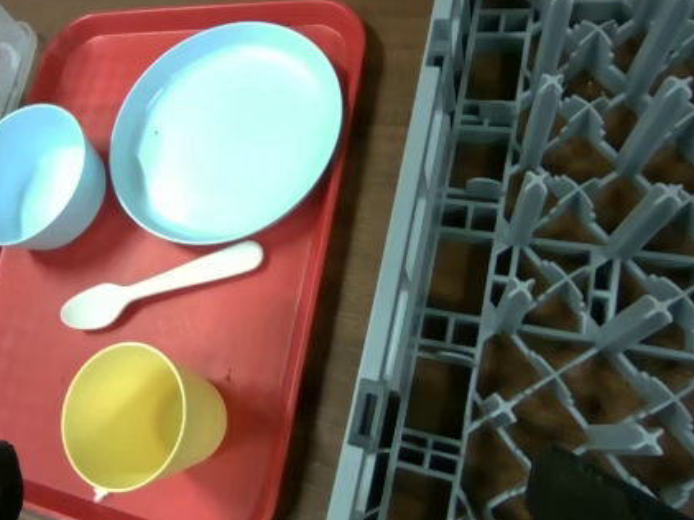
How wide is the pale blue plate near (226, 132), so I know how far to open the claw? about 0.186 m
